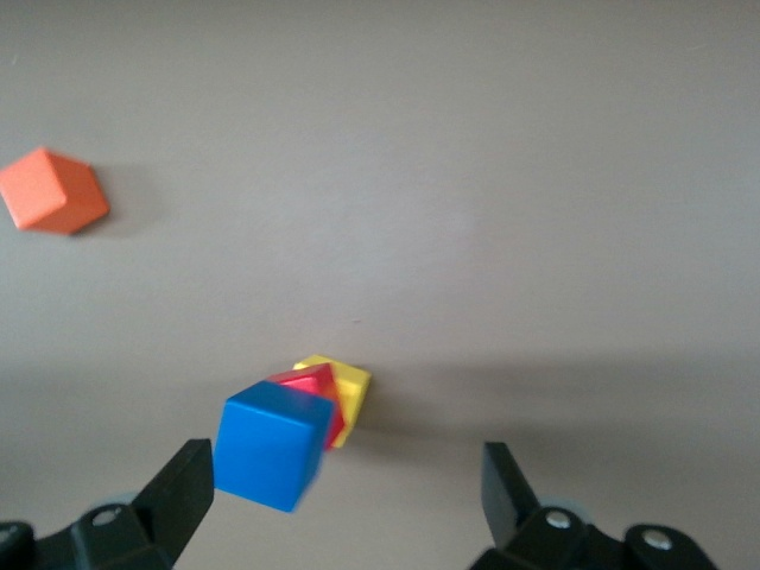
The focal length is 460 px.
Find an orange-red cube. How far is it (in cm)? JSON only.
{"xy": [51, 192], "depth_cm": 36.4}
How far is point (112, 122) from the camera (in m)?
0.412
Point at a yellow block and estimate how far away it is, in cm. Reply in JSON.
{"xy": [352, 380], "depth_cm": 36.1}
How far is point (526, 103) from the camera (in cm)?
36.5
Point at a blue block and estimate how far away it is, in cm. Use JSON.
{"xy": [273, 428], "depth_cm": 23.5}
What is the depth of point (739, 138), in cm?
34.5
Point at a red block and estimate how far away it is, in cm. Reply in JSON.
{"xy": [315, 380], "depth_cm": 29.7}
